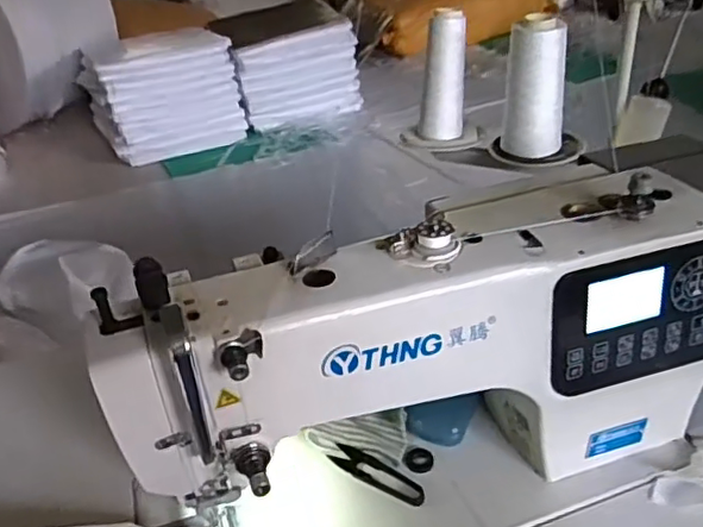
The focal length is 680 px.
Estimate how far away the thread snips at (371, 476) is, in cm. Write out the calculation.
Endpoints: (327, 453), (424, 502)
Actual span ~ 9.5 cm
Span in pixels = sqrt((424 - 327)**2 + (502 - 453)**2) = 109 px
Depth = focal length * actual span / span in pixels = 680 * 9.5 / 109 = 59.3 cm
